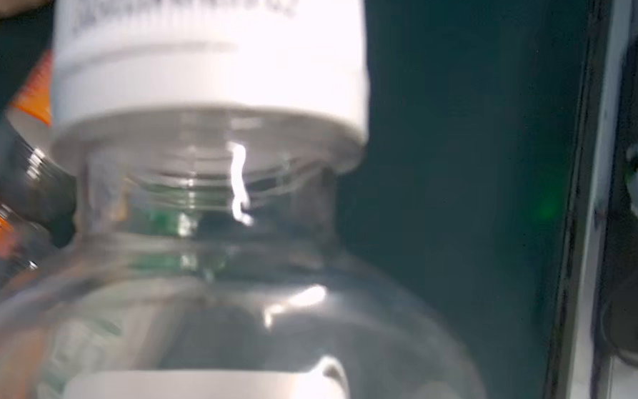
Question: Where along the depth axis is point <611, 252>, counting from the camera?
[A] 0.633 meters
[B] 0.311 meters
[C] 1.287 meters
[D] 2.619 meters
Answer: B

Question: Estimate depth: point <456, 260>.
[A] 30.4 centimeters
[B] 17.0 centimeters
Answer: A

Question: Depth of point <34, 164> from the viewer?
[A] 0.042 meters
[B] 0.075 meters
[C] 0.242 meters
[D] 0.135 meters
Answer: C

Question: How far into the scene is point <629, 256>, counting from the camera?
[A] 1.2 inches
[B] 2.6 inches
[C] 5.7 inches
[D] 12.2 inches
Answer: D

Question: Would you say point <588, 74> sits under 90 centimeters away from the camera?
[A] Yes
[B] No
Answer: A

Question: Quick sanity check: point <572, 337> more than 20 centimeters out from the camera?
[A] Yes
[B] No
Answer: A

